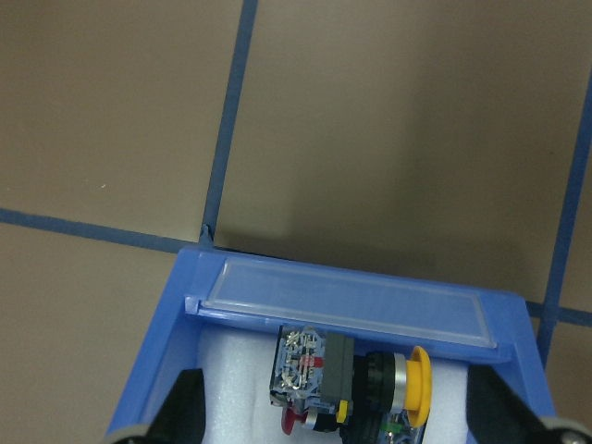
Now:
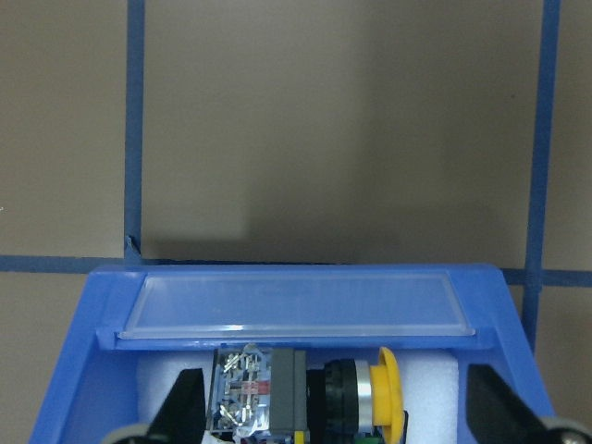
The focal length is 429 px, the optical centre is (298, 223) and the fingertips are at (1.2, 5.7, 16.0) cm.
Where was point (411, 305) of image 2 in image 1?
[444, 316]
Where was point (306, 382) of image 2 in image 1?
[353, 363]
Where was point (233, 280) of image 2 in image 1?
[298, 273]
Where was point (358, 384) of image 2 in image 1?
[395, 371]
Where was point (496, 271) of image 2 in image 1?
[519, 299]
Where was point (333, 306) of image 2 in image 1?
[378, 307]
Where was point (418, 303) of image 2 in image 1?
[450, 315]
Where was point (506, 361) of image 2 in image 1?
[520, 372]
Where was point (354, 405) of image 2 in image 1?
[391, 388]
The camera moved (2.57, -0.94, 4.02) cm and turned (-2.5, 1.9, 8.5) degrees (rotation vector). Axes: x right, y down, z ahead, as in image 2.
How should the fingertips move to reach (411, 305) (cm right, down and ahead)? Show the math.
Match in image 1: (444, 316)
Lens distortion: small
Corrected for the turn = (444, 316) rotated by (2.5, -1.9, -8.5) degrees = (438, 275)
Disparity in y = 275 - 305 = -30 px
Pixels from centre = 275 - 223 = 52 px
Depth = (focal length · move down - pixels from centre · move ahead) / disparity = (429 · (-0.94) - 52 · 4.02) / (-30) = (-403.26 - 209.04) / (-30) = -612.3 / (-30) = 20.4 cm
Right of the camera = (x - centre x) · depth / focal length = (411 - 298) · 20.4 / 429 = 5.4 cm
Down from the camera = (y - centre y) · depth / focal length = (305 - 223) · 20.4 / 429 = 3.9 cm
From the fingertips = (right, down, depth) - fingertips = (5.4, 3.9, 20.4) - (1.2, 5.7, 16.0) = (4.2, -1.8, 4.4) cm
Between the fingers? no
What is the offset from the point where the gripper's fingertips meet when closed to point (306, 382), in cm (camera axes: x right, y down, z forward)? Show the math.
Match in image 1: (353, 363)
Lens distortion: small
Corrected for the turn = (353, 363) rotated by (2.5, -1.9, -8.5) degrees = (356, 334)
Disparity in x = 356 - 306 = 50 px
Pixels from centre = 356 - 298 = 58 px
Depth = (focal length · move right - pixels from centre · move ahead) / disparity = (429 · 2.57 - 58 · 4.02) / 50 = (1102.53 - 233.16) / 50 = 869.37 / 50 = 17.4 cm
Right of the camera = (x - centre x) · depth / focal length = (306 - 298) · 17.4 / 429 = 0.3 cm
Down from the camera = (y - centre y) · depth / focal length = (382 - 223) · 17.4 / 429 = 6.4 cm
From the fingertips = (right, down, depth) - fingertips = (0.3, 6.4, 17.4) - (1.2, 5.7, 16.0) = (-0.9, 0.7, 1.4) cm
Between the fingers? maybe
